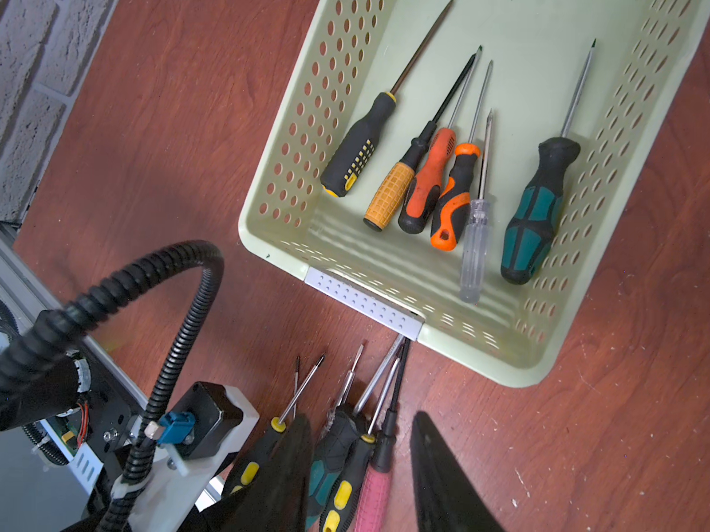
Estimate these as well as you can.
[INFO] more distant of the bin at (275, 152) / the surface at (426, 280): The surface at (426, 280)
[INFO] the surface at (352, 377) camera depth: 11 in
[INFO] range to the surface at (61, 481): 15 in
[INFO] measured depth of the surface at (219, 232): 13 in
